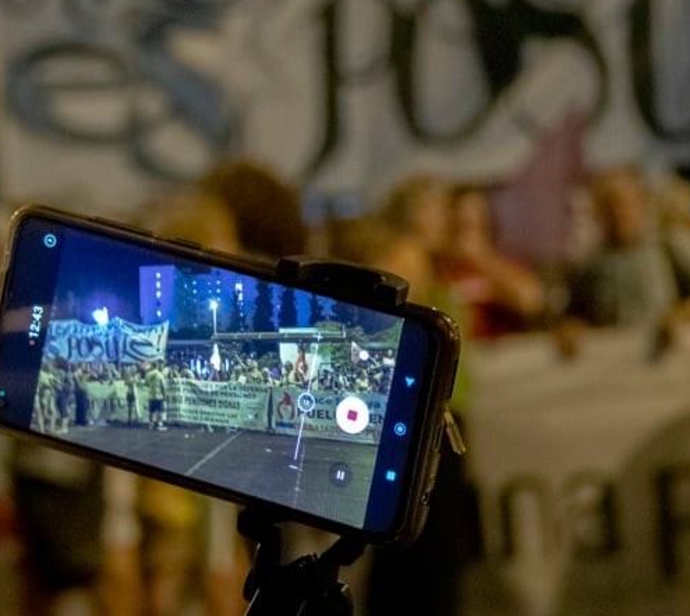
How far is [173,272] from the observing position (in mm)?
1548

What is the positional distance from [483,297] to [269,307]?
14.4 feet

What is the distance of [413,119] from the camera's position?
5718mm

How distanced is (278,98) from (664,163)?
4.31 feet

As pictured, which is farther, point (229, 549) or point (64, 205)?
point (64, 205)

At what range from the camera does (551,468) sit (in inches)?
227

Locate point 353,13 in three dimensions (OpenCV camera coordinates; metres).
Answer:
(0.03, -1.00, 5.74)

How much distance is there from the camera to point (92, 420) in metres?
1.59

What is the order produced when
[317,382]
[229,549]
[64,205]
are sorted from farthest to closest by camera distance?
[64,205] > [229,549] > [317,382]

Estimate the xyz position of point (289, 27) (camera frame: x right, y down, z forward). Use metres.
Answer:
(-0.19, -0.95, 5.72)

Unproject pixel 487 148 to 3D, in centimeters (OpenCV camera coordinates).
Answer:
(48, -54, 568)

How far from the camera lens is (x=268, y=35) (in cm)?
572

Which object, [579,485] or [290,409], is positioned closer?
[290,409]

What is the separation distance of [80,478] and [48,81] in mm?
1772

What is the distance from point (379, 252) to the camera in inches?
188

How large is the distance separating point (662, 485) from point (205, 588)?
192 cm

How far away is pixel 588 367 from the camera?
574cm

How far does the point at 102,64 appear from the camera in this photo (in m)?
5.69

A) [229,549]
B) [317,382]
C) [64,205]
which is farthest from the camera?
[64,205]

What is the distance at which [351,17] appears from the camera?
18.8ft

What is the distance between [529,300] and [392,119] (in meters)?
0.79

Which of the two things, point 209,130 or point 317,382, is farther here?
point 209,130

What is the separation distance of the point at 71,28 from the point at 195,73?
44 centimetres
